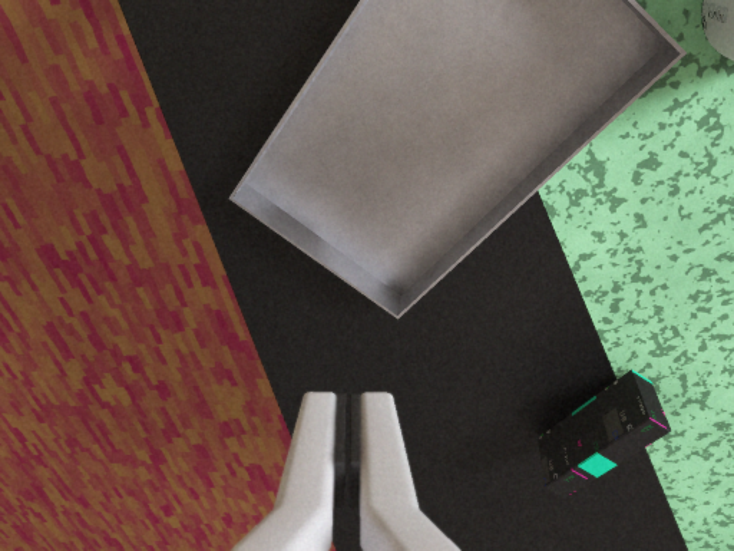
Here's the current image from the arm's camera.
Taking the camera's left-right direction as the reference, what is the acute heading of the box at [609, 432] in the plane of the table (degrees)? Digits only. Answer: 59
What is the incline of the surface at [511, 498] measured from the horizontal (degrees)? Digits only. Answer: 0
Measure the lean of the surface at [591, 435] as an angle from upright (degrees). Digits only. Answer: 0
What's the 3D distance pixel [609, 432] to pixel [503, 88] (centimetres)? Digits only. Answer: 22.0
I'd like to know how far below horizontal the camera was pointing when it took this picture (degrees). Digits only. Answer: 56
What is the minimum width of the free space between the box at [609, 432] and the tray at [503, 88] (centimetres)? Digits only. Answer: 14.5
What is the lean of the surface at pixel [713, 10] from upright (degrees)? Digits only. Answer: 0
